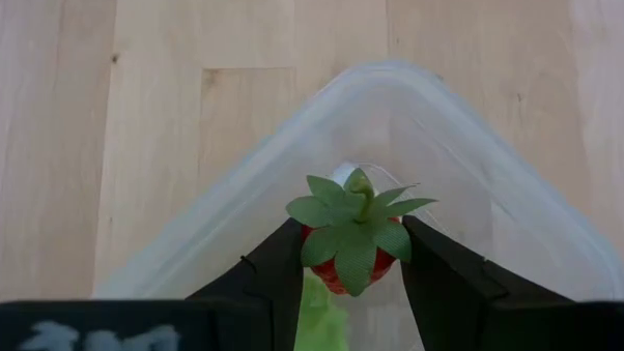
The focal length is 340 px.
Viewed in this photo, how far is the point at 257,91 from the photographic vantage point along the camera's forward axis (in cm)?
16.8

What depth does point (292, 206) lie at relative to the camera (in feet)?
0.324

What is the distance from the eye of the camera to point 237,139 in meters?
0.164

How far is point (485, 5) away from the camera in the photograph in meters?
0.174

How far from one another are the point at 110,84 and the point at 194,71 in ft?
0.140

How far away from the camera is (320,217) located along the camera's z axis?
9.6cm

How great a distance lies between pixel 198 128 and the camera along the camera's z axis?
0.165 meters

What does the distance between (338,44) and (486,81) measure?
0.078 meters

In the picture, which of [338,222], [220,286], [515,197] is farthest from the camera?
[515,197]

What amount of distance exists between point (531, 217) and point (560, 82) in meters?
0.072

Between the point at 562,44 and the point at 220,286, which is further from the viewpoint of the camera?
the point at 562,44

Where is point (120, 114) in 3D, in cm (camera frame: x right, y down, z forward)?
(-9.5, -3.0, 16.7)

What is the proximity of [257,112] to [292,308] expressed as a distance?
0.358 feet

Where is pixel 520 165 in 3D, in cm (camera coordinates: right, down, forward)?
(10.2, -0.5, 16.1)

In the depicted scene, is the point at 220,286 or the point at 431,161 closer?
the point at 220,286

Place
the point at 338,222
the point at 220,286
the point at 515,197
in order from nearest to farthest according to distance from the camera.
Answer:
1. the point at 220,286
2. the point at 338,222
3. the point at 515,197

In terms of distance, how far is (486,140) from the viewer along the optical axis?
0.163 m

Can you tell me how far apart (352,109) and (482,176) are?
0.071 metres

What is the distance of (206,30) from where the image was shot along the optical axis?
17.3 centimetres

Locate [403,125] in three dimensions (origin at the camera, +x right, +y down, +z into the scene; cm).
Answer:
(4.5, -2.5, 16.4)

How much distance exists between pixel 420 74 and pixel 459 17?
39mm

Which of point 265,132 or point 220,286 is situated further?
point 265,132

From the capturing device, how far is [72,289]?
15.5 centimetres
